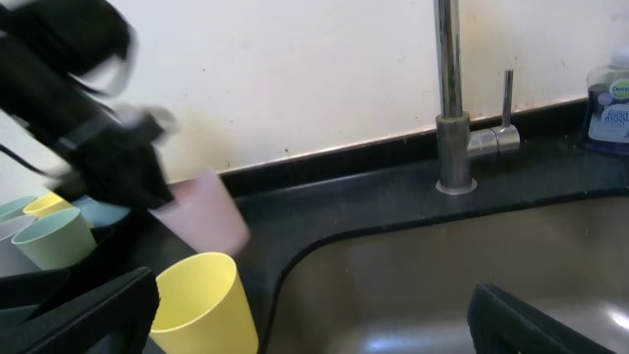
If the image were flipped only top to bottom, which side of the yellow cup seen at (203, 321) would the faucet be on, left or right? Right.
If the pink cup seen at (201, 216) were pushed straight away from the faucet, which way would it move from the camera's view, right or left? Left.
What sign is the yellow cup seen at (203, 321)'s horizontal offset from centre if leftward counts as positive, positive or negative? Positive.
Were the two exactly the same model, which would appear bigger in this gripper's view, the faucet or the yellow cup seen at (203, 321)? The yellow cup.
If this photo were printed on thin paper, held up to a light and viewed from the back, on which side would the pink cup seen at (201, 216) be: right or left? Right.
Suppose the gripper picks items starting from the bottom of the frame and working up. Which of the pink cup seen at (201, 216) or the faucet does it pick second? The faucet.
